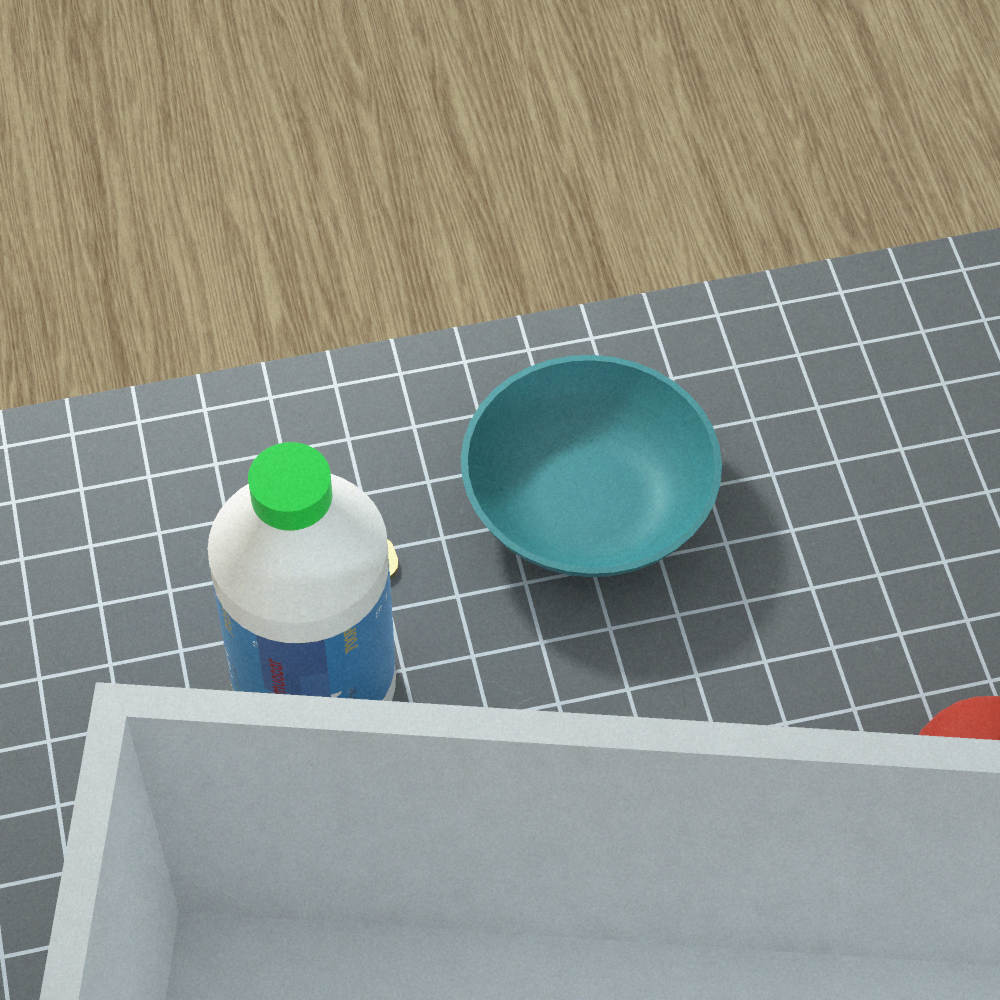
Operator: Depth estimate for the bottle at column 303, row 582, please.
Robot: approximately 89.2cm
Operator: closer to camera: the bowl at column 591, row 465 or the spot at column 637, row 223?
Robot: the bowl at column 591, row 465
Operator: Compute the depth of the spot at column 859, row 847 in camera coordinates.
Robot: approximately 85.7cm
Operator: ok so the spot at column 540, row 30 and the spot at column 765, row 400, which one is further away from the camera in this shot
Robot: the spot at column 540, row 30
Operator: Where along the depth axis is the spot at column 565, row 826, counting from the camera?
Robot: approximately 85.9cm
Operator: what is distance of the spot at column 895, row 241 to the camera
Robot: approximately 221.0cm
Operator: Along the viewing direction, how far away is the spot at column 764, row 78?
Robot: approximately 231.5cm
